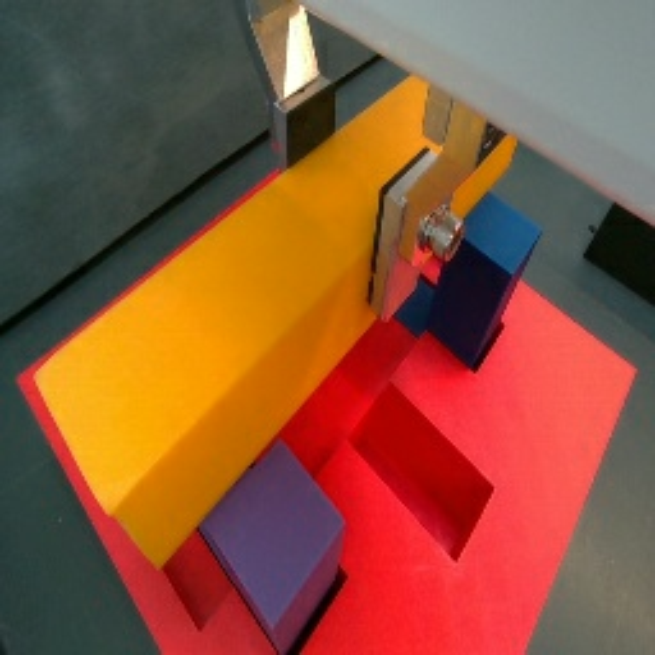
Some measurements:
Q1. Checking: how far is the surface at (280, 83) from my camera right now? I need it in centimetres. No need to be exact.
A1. Close to 12 cm.

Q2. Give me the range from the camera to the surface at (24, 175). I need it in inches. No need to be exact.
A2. About 11 in from the camera.

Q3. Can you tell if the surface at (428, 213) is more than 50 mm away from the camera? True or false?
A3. True

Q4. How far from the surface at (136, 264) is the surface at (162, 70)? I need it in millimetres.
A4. I get 124 mm.

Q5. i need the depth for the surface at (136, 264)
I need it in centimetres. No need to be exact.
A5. Looks like 31 cm.

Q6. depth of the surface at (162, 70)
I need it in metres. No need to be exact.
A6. Maybe 0.33 m.

